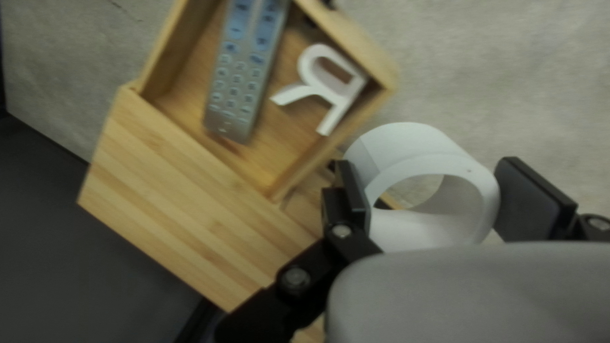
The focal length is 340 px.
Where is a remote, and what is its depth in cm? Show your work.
Pixel: (245, 70)
Edges: (216, 61), (270, 72)
Apparent size = √((270 - 216)² + (72 - 61)²) = 55 px
True size ≈ 5.0 cm
Distance from the camera = focal length · true size / apparent size = 340 · 5.0 / 55 = 30.9 cm
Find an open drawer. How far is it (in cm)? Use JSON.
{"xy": [365, 48], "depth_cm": 25.7}
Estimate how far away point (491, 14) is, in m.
0.32
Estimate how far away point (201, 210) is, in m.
0.34
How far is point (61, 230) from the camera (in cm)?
58.8
